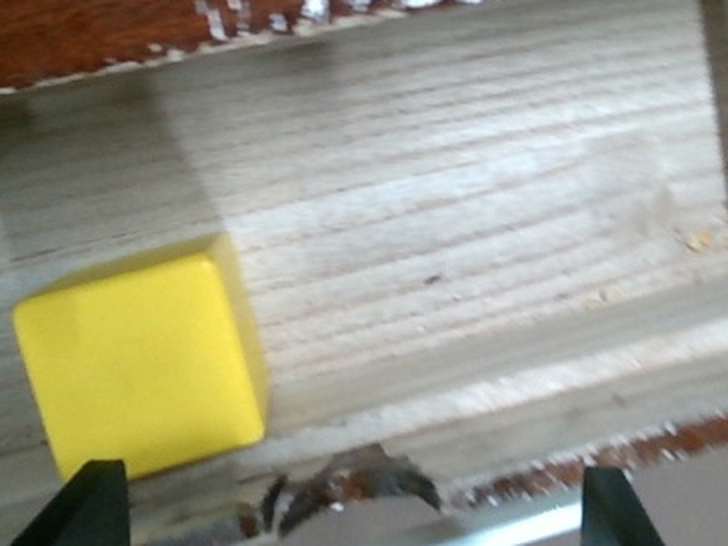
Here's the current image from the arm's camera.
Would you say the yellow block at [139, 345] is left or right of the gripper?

That's left.

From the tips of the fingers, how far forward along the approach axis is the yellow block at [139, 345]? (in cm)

The yellow block at [139, 345]: 2.2 centimetres.

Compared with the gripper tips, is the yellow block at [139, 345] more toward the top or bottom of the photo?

The yellow block at [139, 345] is closer to the top edge than the gripper tips.

